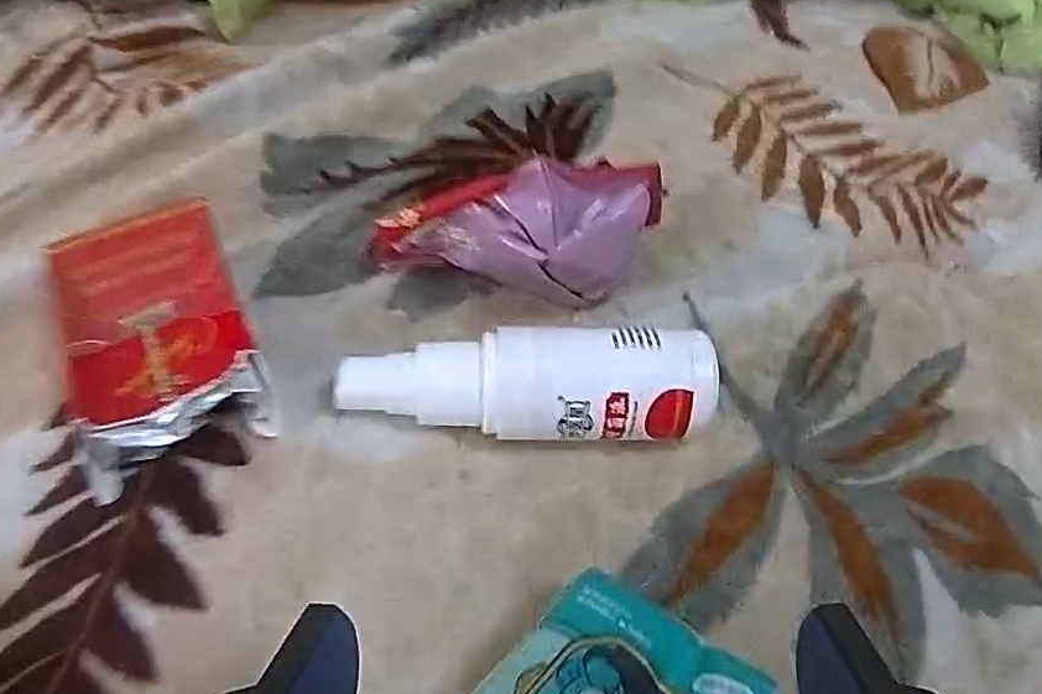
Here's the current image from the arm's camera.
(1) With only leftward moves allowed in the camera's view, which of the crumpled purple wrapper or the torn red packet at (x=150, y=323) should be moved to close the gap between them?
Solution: the crumpled purple wrapper
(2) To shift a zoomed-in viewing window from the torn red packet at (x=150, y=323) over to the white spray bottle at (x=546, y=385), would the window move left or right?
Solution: right
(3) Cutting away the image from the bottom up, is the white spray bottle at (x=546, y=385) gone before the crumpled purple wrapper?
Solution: yes
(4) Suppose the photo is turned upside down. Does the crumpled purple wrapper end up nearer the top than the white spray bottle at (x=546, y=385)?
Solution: no
